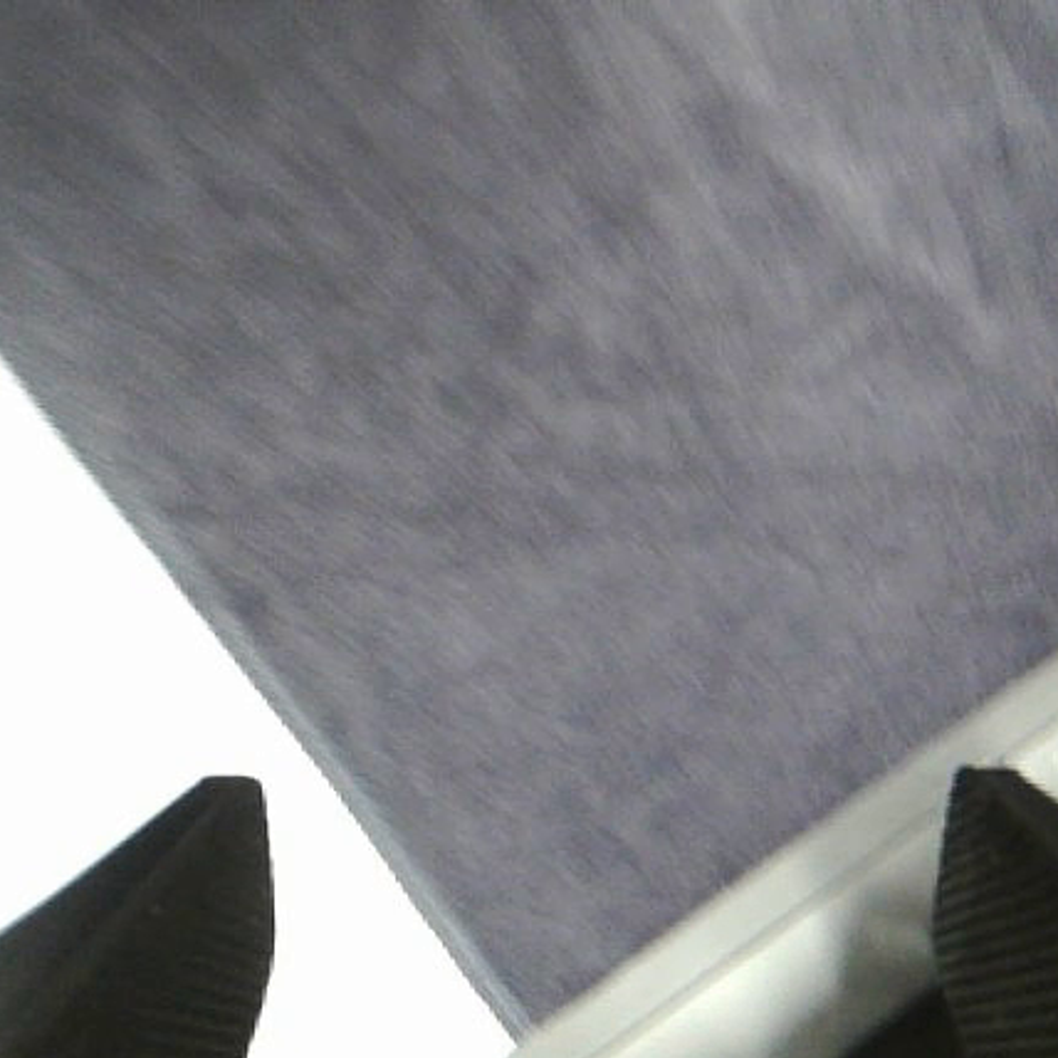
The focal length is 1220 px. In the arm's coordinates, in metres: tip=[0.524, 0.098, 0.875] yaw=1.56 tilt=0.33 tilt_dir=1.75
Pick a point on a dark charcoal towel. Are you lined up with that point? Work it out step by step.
Dark charcoal towel: pixel (629, 406)
Where the gripper would land: (377, 496)
Gap right in the image ≈ 0.054 m
Gap up in the image ≈ 0.017 m
Image right, in the arm's axes = (cos(yaw), sin(yaw)) = (cos(1.56), sin(1.56)) = (0.011, 1.000)
Image up, in the arm's axes = (-sin(yaw), cos(yaw)) = (-1.000, 0.011)
Move = gap right × image right + gap up × image up = 0.054 × (0.011, 1.000) + 0.017 × (-1.000, 0.011) = (-0.016, 0.054) m
New position = tip + move = (0.524, 0.098) + (-0.016, 0.054) = (0.508, 0.152) m
Distance to move = √((-0.016)² + 0.054²) = 0.056 m
Lined up (within 0.02 m)? 0.056 ≥ 0.02, so no
